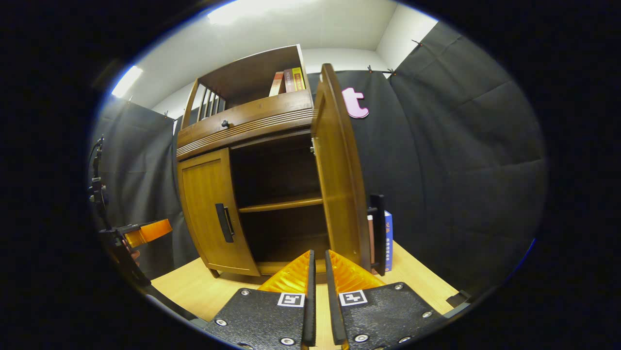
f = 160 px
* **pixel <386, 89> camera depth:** 0.84 meters.
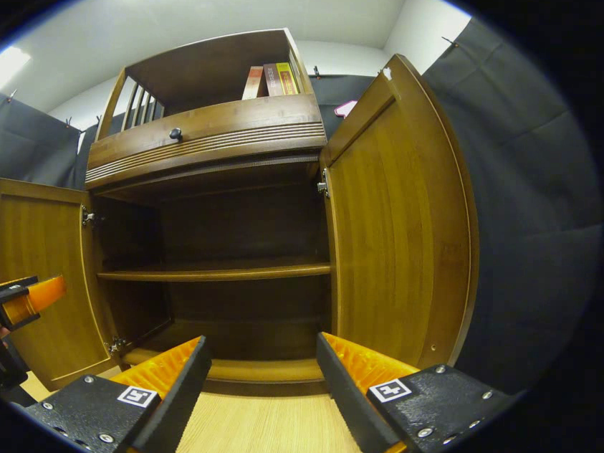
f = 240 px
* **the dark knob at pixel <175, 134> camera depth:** 0.36 meters.
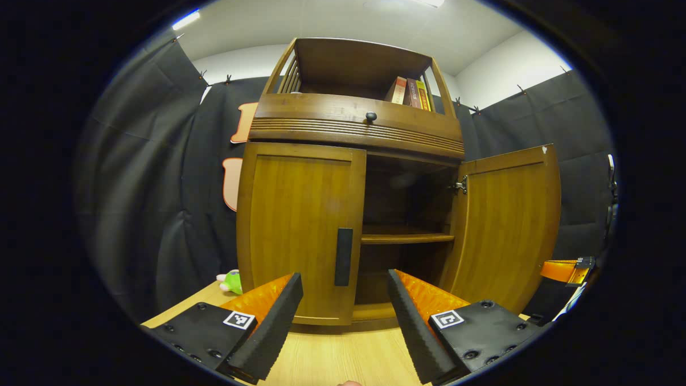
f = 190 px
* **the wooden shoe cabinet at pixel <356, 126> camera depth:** 0.40 meters.
